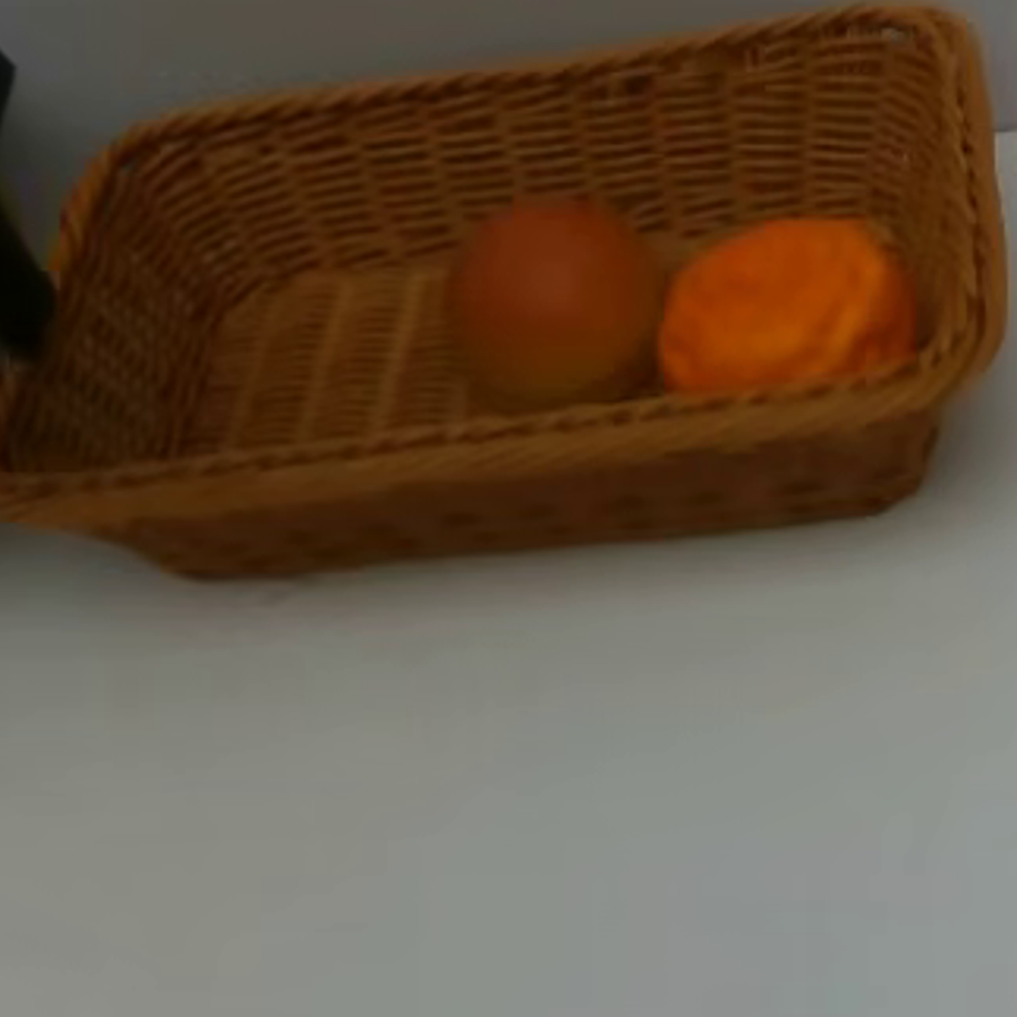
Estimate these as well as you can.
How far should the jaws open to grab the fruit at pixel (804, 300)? About 0.068 meters.
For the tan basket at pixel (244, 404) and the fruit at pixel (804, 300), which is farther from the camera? The tan basket.
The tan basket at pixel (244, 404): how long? About 0.281 meters, I think.
